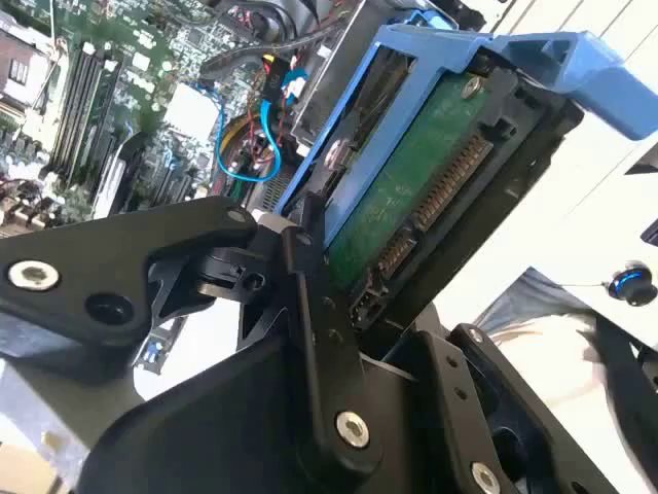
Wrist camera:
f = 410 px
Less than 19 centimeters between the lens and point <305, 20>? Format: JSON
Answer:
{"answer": false}
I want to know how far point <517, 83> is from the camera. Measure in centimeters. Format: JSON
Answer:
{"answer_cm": 8.9}
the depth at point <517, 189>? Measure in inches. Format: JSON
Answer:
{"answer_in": 3.8}
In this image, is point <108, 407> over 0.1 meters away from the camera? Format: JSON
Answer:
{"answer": false}
